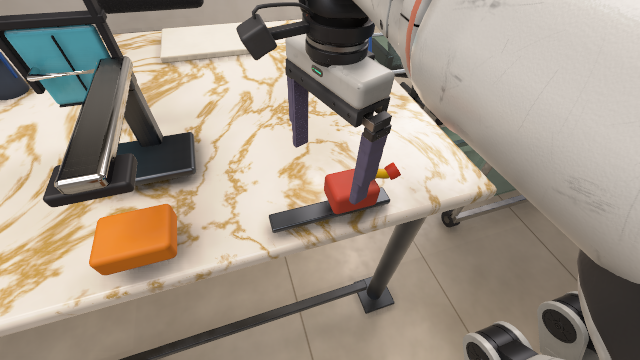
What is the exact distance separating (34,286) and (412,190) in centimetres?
62.8

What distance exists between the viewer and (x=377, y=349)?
41.12 inches

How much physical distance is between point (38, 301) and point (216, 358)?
0.764 m

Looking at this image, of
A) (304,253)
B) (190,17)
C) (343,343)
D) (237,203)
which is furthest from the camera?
(190,17)

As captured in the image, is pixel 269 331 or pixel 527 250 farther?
pixel 527 250

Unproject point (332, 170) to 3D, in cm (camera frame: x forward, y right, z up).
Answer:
(58.6, 2.6, 2.0)

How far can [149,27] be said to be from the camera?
251.4cm

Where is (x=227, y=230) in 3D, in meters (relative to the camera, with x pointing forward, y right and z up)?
(0.484, -0.158, -0.086)

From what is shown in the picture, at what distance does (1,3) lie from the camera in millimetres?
2114

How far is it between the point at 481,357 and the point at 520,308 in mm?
646

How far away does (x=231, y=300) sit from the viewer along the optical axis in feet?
3.729

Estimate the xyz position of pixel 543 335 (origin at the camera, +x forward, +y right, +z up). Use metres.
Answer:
(0.812, 0.639, -0.445)

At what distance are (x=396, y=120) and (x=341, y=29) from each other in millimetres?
494

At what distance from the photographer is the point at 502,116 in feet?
0.200

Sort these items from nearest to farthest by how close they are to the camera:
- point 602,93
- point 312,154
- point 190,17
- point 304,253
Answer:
point 602,93
point 312,154
point 304,253
point 190,17

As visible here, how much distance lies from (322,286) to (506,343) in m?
0.674

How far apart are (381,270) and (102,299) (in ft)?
2.530

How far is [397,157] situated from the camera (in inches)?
24.39

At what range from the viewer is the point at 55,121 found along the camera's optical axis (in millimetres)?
651

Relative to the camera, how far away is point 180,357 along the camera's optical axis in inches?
39.48

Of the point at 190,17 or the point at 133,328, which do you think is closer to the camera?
the point at 133,328

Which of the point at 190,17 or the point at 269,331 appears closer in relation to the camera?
the point at 269,331

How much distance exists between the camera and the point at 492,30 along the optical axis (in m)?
0.060
